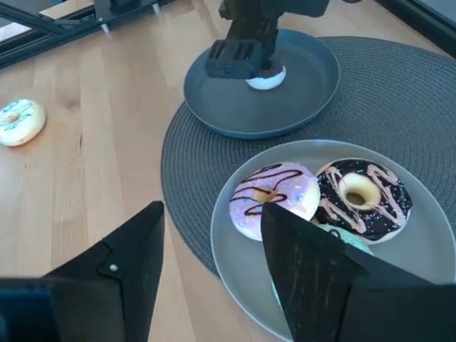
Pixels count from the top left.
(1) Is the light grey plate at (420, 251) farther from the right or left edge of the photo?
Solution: left
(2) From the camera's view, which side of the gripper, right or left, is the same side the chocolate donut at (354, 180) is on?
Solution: right
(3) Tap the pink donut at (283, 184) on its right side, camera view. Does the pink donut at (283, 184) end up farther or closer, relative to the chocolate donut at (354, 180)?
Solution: farther
